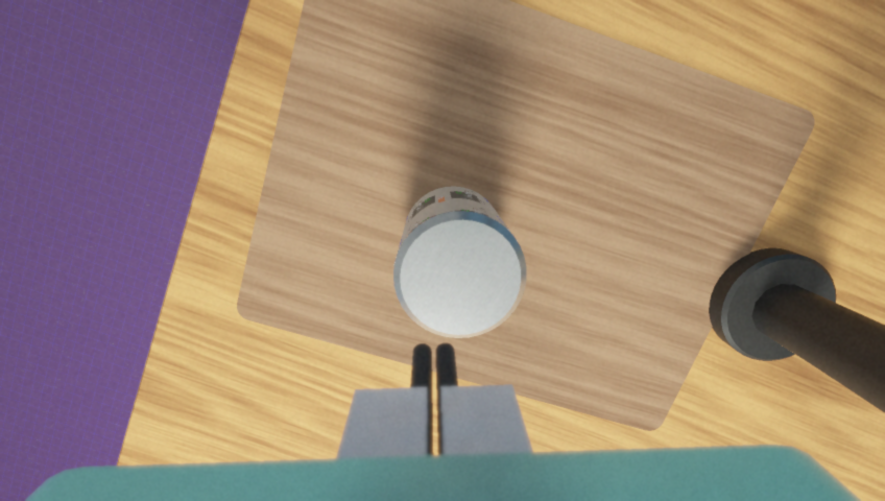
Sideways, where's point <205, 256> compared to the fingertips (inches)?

7.0 left

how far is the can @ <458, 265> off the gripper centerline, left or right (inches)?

0.6 right

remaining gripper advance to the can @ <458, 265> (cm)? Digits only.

11.8

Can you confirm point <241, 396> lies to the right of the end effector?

No

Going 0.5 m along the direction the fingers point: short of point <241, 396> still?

No

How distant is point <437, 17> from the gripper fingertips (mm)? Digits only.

267

